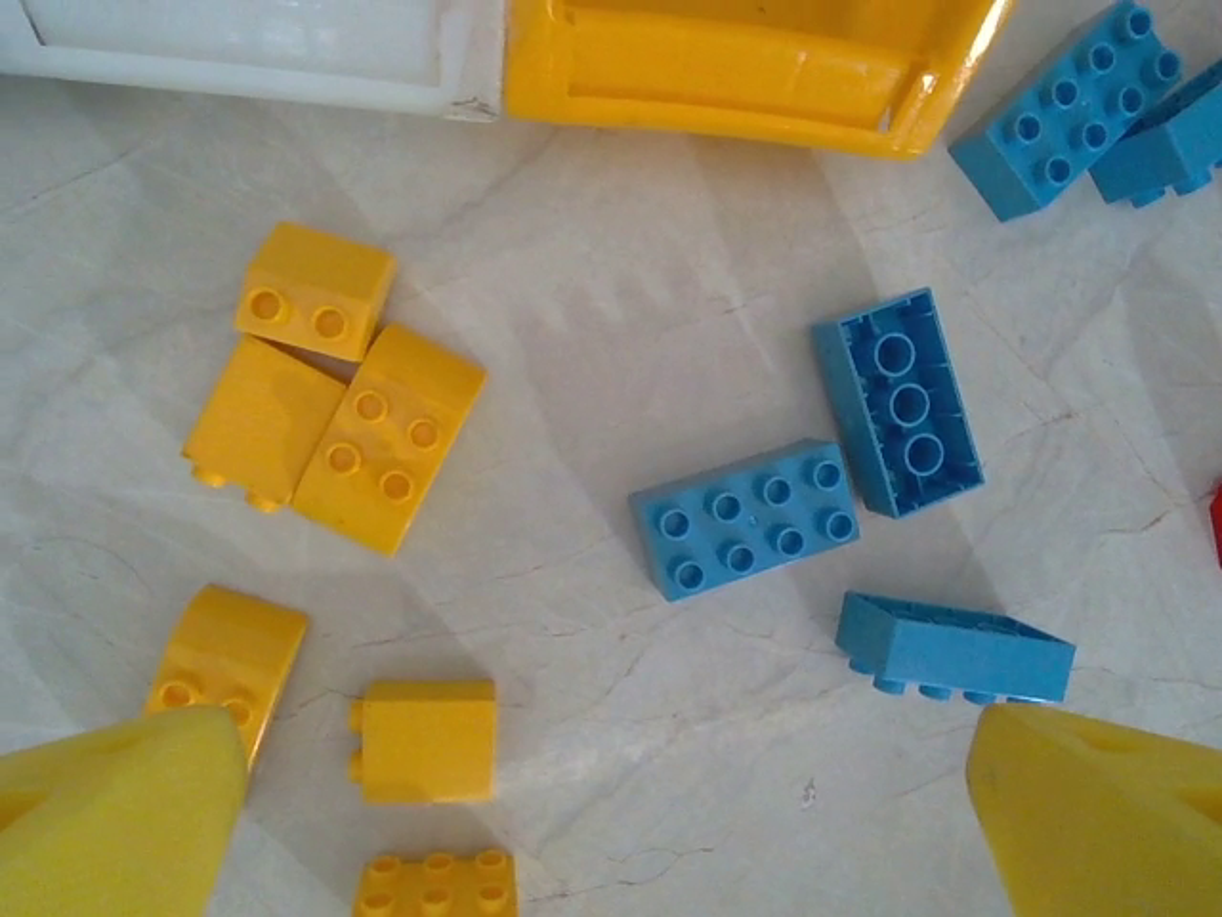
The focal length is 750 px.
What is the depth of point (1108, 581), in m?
0.267
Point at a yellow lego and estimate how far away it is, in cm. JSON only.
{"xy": [426, 734], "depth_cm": 21.9}
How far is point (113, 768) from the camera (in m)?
0.073
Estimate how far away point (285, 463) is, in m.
0.205
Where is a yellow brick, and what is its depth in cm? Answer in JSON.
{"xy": [316, 287], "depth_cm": 19.0}
